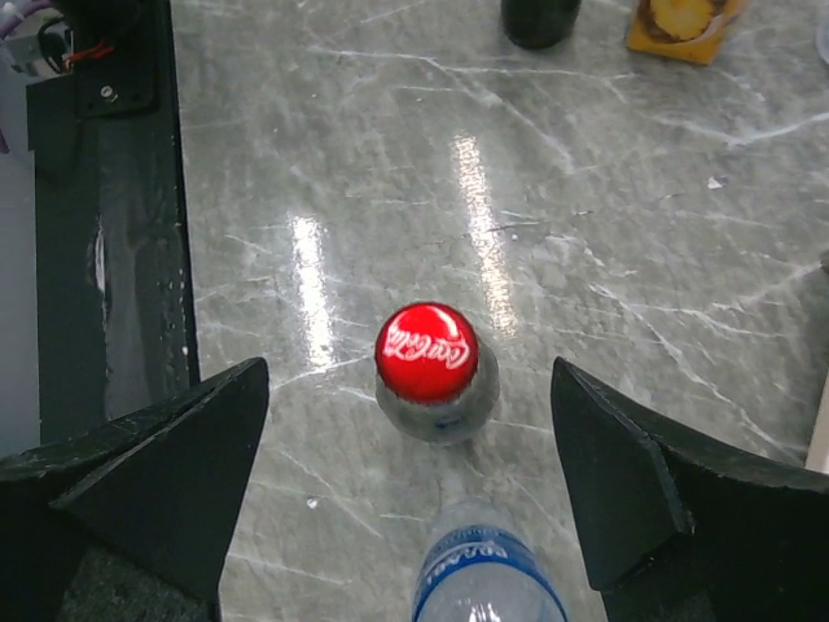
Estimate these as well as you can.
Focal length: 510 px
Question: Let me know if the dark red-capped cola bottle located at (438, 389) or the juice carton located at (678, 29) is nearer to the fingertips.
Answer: the dark red-capped cola bottle

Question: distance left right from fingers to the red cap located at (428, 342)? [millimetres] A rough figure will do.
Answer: 6 millimeters right

